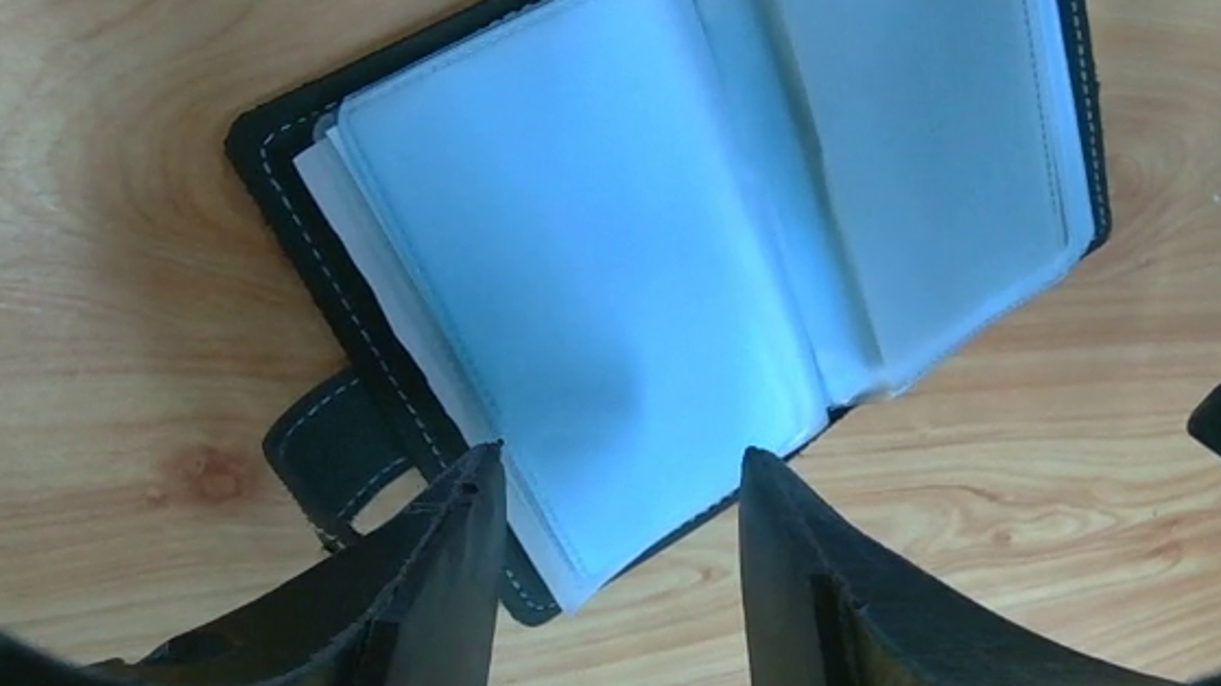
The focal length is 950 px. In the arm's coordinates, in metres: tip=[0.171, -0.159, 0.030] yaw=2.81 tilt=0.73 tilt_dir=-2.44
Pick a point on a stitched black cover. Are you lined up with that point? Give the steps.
Stitched black cover: at (274, 132)
Spot straight below the gripper: (582, 433)
Offset right in the picture: about -0.047 m
Offset up in the picture: about 0.050 m
Picture right, in the arm's axes = (cos(yaw), sin(yaw)) = (cos(2.81), sin(2.81)) = (-0.946, 0.326)
Picture up, in the arm's axes = (-sin(yaw), cos(yaw)) = (-0.326, -0.946)
Move = offset right * picture right + offset up * picture up = -0.047 * (-0.946, 0.326) + 0.050 * (-0.326, -0.946) = (0.028, -0.063) m
Target = tip + move = (0.171, -0.159) + (0.028, -0.063) = (0.199, -0.222) m
Length of the move = sqrt(0.028^2 + (-0.063)^2) = 0.069 m
Lined up (within 0.02 m)? 0.069 >= 0.02, so no
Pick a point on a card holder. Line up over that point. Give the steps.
Card holder: at (337, 444)
Spot straight below the gripper: (582, 433)
Offset right in the picture: about -0.041 m
Offset up in the picture: about 0.003 m
Picture right, in the arm's axes = (cos(yaw), sin(yaw)) = (cos(2.81), sin(2.81)) = (-0.946, 0.326)
Picture up, in the arm's axes = (-sin(yaw), cos(yaw)) = (-0.326, -0.946)
Move = offset right * picture right + offset up * picture up = -0.041 * (-0.946, 0.326) + 0.003 * (-0.326, -0.946) = (0.038, -0.016) m
Target = tip + move = (0.171, -0.159) + (0.038, -0.016) = (0.209, -0.175) m
Length of the move = sqrt(0.038^2 + (-0.016)^2) = 0.041 m
Lined up already (within 0.02 m)? 0.041 >= 0.02, so no
